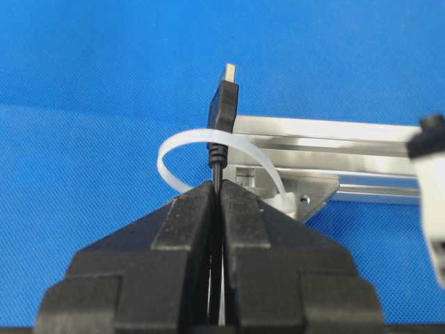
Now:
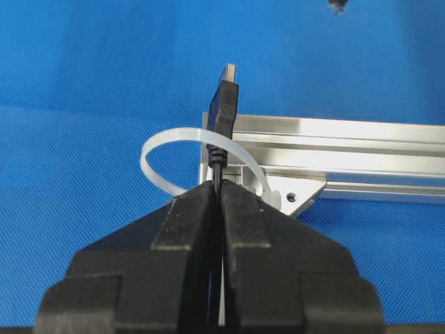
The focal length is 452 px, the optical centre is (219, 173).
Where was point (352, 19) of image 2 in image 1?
[363, 21]
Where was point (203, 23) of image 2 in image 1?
[214, 24]
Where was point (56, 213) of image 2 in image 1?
[69, 213]
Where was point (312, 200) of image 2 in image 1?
[324, 203]
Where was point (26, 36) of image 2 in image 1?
[38, 36]
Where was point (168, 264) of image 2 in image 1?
on the gripper
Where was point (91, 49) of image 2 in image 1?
[103, 49]
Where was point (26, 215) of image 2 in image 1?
[39, 214]
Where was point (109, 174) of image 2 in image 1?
[121, 174]
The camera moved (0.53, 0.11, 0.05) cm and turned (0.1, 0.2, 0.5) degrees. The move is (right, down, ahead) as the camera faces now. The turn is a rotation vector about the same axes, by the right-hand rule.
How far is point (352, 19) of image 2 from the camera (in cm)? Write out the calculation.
Same point in image 1: (363, 21)
Lens distortion: small
Corrected for the turn = (363, 21) rotated by (-0.1, -0.2, -0.5) degrees = (360, 21)
Shift in x = 360 - 352 = 8 px, too small to triangulate
Depth by eye: about 29.3 cm
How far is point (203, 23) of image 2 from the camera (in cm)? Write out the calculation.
Same point in image 1: (214, 24)
Lens distortion: small
Corrected for the turn = (214, 24) rotated by (-0.1, -0.2, -0.5) degrees = (211, 25)
Shift in x = 211 - 203 = 8 px, too small to triangulate
Depth by eye: about 28.2 cm
